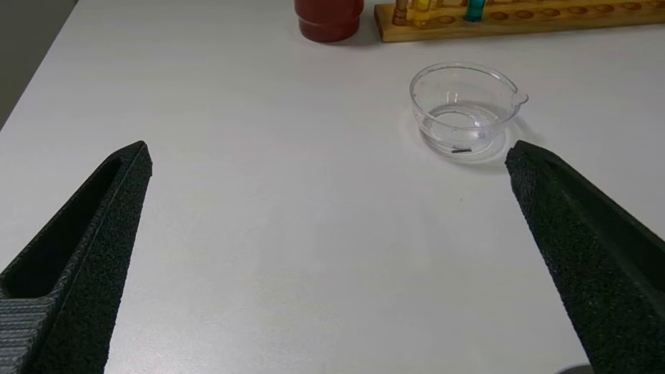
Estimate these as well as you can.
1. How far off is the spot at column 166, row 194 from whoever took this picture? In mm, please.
about 364 millimetres
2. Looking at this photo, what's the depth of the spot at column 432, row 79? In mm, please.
about 448 millimetres
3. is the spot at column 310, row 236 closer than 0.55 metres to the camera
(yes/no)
yes
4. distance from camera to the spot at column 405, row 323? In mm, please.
about 296 millimetres
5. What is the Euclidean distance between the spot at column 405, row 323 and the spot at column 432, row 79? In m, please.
about 0.247 metres
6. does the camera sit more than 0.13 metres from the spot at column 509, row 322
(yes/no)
yes
